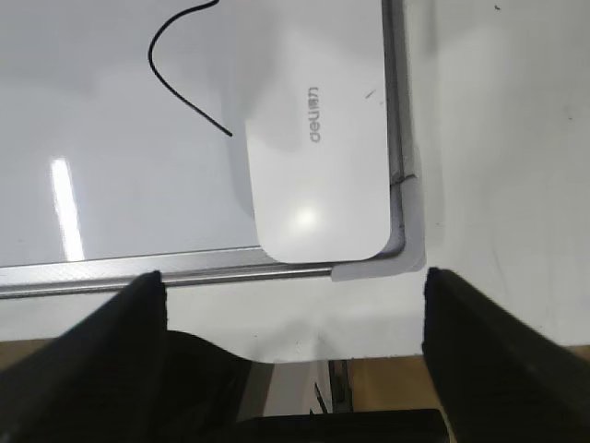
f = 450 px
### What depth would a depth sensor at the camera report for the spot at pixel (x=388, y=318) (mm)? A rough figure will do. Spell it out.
two hundred forty-seven millimetres

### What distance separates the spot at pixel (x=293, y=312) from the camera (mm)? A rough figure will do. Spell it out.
two hundred fifty-one millimetres

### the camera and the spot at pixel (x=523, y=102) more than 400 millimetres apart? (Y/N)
N

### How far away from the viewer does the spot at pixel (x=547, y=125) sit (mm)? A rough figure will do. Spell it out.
two hundred twenty-one millimetres

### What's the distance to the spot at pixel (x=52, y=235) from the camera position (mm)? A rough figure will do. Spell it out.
two hundred forty-nine millimetres

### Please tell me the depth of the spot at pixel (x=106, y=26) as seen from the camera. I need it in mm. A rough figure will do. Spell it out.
two hundred twenty-five millimetres

